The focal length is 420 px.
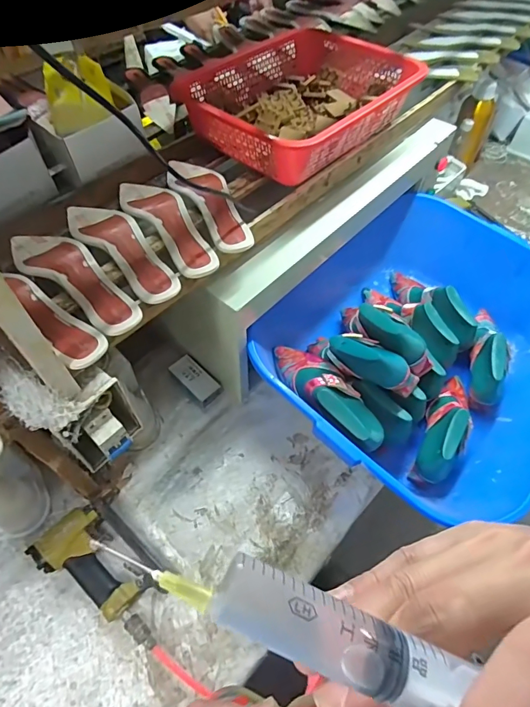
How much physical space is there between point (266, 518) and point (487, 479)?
0.36 m

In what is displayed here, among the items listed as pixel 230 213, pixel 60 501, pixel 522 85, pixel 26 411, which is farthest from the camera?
pixel 522 85

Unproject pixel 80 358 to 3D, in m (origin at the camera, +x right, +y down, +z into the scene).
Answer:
(-0.203, 0.006, 0.467)

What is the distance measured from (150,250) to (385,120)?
1.558ft

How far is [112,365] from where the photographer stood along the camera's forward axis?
0.73 m

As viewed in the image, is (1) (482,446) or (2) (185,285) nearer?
(2) (185,285)

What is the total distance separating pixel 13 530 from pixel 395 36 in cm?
129.9

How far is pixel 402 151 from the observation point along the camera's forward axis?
843mm

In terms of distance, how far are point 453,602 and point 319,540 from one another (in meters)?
0.58

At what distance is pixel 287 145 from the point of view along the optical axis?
1.978 feet

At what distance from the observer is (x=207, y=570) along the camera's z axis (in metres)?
0.66

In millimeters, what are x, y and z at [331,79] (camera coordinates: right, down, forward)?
(128, -527, 817)

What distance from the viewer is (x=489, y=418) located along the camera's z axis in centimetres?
80.4

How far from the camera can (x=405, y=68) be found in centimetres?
74.0

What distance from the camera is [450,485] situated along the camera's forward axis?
2.407ft

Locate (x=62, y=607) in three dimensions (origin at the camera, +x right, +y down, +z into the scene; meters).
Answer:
(-0.301, 0.378, 0.632)

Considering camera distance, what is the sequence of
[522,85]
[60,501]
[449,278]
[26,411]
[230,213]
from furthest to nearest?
[522,85]
[449,278]
[60,501]
[230,213]
[26,411]

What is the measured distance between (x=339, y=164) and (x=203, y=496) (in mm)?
602

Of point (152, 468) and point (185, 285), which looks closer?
point (185, 285)

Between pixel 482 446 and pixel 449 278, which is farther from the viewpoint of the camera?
pixel 449 278

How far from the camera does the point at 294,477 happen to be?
2.439 feet

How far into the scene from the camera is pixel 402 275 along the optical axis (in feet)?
3.15

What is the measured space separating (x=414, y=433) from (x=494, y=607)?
662 mm
